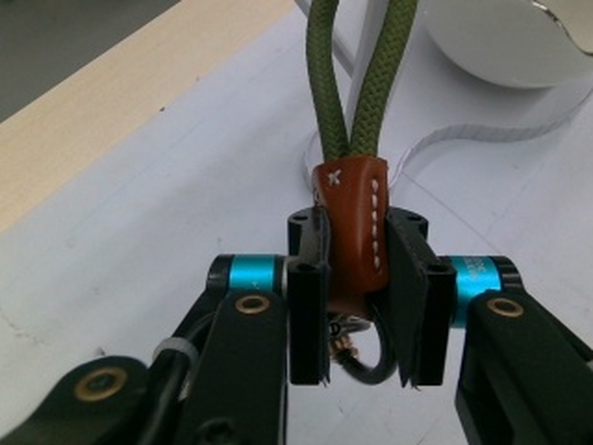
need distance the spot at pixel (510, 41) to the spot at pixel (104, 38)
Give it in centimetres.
115.7 cm

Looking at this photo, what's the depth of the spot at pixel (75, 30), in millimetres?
1100 mm

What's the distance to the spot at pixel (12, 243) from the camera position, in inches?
9.2 in

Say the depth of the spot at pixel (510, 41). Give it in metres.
0.200 m

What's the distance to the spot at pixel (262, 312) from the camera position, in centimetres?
6.8 cm

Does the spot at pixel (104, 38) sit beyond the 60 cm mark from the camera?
yes

